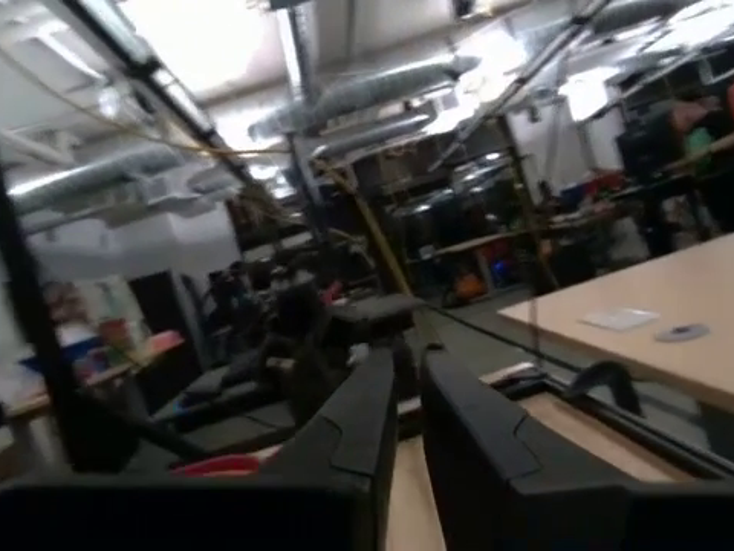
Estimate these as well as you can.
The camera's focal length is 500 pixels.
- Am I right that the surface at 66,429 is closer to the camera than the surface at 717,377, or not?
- No.
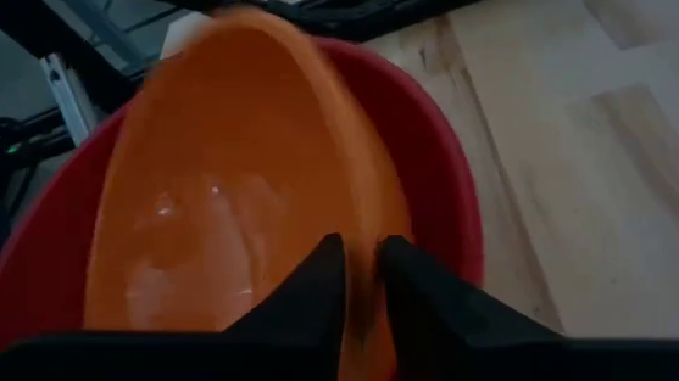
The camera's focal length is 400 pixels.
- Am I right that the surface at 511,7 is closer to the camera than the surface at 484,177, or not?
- No.
